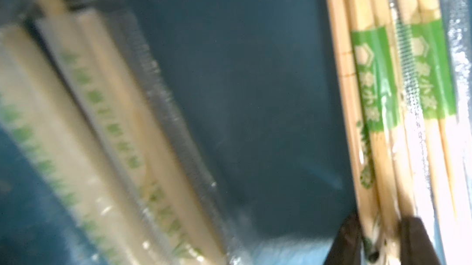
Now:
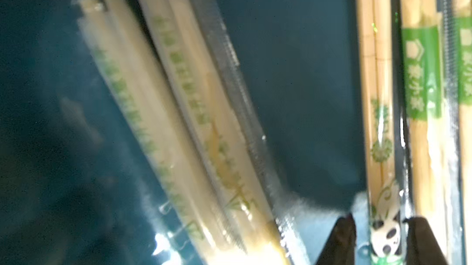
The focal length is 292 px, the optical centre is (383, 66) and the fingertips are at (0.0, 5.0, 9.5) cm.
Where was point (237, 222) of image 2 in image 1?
out of view
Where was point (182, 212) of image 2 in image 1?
out of view
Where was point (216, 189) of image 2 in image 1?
[157, 237]
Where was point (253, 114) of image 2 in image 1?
[195, 152]
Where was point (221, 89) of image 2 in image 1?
[155, 128]
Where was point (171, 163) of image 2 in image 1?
[99, 215]
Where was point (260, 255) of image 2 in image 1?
out of view
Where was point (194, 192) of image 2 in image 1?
[131, 243]
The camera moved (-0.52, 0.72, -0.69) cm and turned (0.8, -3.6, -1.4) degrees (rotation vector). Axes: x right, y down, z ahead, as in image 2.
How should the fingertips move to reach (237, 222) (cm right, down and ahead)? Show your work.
Same point in image 1: out of view, so can't triangulate
Estimated depth: about 9.3 cm
Right of the camera: about -4.7 cm
Down from the camera: about 4.7 cm
From the fingertips = (right, down, depth) - fingertips = (-4.7, 4.7, 9.3) - (0.0, 5.0, 9.5) = (-4.7, -0.3, -0.2) cm
Between the fingers? maybe
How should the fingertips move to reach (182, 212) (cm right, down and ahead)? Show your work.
Same point in image 1: out of view, so can't triangulate
Estimated depth: about 8.9 cm
Right of the camera: about -6.1 cm
Down from the camera: about 4.2 cm
From the fingertips = (right, down, depth) - fingertips = (-6.1, 4.2, 8.9) - (0.0, 5.0, 9.5) = (-6.1, -0.8, -0.6) cm
Between the fingers? no
